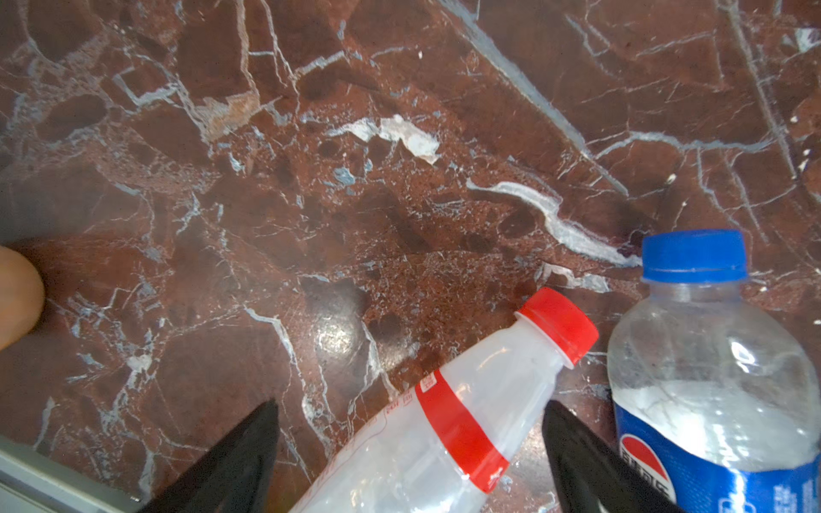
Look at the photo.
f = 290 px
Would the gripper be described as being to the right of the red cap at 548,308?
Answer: Nope
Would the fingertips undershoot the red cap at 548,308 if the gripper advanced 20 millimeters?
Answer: Yep
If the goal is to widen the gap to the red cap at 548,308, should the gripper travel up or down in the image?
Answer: Down
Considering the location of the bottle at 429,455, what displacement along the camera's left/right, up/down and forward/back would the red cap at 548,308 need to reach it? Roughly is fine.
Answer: Left 52 millimeters / down 51 millimeters / back 12 millimeters
